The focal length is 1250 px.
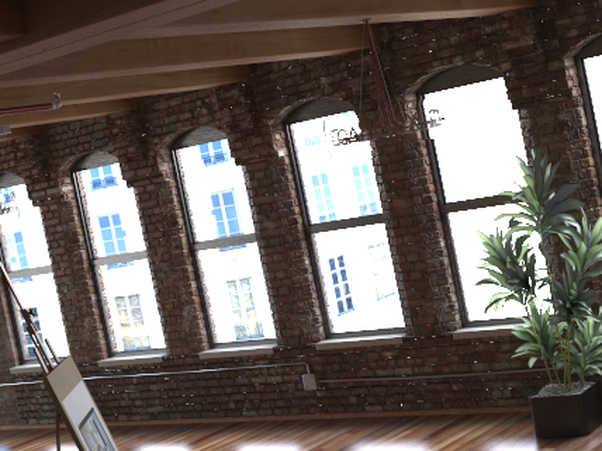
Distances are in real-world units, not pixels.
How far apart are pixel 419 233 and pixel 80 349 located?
455 centimetres

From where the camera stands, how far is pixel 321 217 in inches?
441

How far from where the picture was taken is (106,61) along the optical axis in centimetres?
785

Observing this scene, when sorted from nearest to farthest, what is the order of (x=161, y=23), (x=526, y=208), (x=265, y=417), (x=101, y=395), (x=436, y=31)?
(x=161, y=23), (x=526, y=208), (x=436, y=31), (x=265, y=417), (x=101, y=395)

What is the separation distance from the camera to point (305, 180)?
11.2 meters

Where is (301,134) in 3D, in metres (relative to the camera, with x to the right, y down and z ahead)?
(0.01, -0.82, 11.18)

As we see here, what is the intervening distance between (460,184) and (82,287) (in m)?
4.71

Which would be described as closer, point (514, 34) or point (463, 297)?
point (514, 34)

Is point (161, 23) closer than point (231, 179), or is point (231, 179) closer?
point (161, 23)

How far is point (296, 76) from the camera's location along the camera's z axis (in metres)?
10.8

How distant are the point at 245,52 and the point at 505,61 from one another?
2.08 meters

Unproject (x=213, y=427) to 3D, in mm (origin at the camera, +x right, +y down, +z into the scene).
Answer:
(-831, 1920, 11927)

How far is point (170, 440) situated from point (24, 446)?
2.06m

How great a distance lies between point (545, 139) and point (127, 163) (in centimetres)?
449

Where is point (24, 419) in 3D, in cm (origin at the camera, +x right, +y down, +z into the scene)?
(-306, 215, 1401)

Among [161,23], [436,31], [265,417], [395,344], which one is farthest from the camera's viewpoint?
[265,417]

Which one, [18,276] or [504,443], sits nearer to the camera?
[504,443]

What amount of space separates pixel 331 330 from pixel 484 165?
7.42ft

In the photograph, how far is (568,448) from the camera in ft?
28.4

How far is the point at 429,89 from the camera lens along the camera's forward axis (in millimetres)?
10235

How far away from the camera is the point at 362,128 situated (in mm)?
7456

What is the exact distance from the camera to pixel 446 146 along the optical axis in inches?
404

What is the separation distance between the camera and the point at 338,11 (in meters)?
7.33
